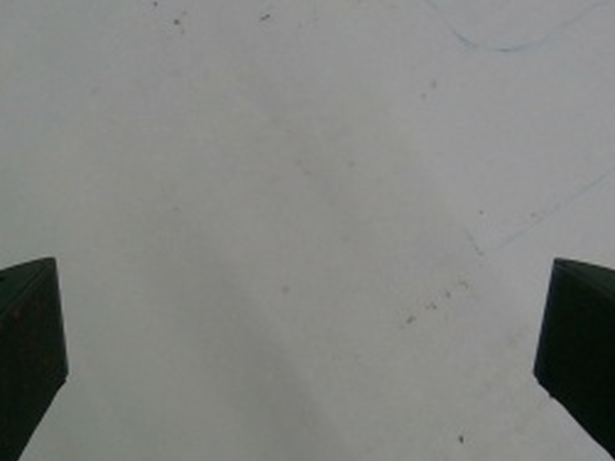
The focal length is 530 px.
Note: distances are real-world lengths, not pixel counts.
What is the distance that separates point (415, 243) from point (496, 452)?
97mm

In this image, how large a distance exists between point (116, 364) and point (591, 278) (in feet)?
0.603

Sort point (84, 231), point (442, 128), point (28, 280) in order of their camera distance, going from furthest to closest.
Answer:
point (442, 128)
point (84, 231)
point (28, 280)

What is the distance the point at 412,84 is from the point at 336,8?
0.169ft

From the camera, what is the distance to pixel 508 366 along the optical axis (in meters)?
0.245

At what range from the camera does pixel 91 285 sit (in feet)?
0.714

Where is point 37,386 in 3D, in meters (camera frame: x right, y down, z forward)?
(-0.042, 0.024, 0.078)

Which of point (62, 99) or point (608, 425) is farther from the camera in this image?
point (62, 99)

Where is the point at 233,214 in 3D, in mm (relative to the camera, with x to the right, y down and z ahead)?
(-33, -7, 234)

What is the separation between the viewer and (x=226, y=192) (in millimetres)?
235

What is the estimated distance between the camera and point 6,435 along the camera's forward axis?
2.64 inches

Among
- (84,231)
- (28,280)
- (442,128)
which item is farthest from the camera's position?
(442,128)

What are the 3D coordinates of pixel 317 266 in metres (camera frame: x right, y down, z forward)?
(0.004, 0.016, 0.237)

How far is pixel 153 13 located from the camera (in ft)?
0.799

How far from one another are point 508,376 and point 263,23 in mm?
196

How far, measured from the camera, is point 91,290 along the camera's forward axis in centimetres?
21.7

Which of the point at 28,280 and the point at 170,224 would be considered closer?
the point at 28,280

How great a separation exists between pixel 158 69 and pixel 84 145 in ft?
0.159

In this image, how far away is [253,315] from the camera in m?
0.228

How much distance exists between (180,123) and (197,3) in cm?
6.0

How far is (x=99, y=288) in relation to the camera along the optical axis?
0.715ft

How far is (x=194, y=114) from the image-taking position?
0.784ft

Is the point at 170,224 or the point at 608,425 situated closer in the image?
the point at 608,425
